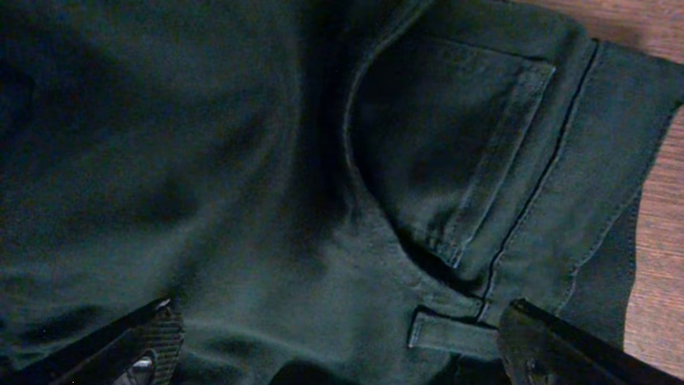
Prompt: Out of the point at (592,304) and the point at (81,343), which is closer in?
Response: The point at (81,343).

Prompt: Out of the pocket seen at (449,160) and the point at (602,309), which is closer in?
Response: The pocket seen at (449,160).

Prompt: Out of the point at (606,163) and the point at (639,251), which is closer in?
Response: The point at (606,163).

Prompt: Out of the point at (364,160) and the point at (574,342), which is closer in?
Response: The point at (574,342).

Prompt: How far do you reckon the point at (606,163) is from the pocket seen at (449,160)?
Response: Approximately 57 mm.

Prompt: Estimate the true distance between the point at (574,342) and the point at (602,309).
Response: Approximately 113 mm.

